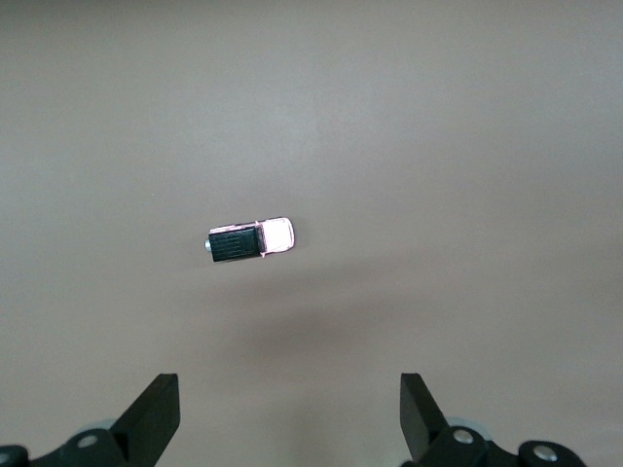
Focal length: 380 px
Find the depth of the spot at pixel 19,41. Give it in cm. around 55.1 centimetres
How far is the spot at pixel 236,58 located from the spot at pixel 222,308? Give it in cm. around 38.9 centimetres
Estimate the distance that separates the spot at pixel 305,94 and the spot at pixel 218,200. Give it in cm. around 21.1 centimetres
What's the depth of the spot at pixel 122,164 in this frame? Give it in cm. around 57.8 centimetres
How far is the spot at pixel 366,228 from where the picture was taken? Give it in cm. around 60.2 centimetres
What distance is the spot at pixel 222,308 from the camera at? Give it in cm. around 61.2 centimetres
